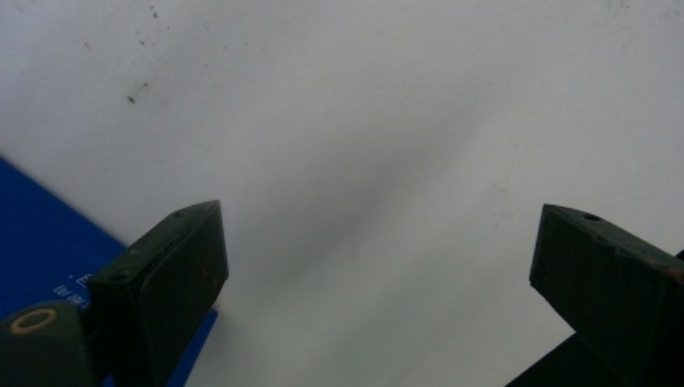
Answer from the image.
The photo places the point at column 610, row 26 at a depth of 16.1 cm.
Measured from the camera, the point at column 387, row 345 is 19.4 cm away.
The camera is separated from the point at column 78, row 131 by 14.1 cm.
Looking at the point at column 449, row 320 and the point at column 42, row 45, the camera sits closer to the point at column 42, row 45.
The segment joining the point at column 610, row 26 and the point at column 449, row 320 has a length of 16.5 cm.
The real-world distance between the point at column 42, row 45 and the point at column 628, row 20 is approximately 24.8 cm.
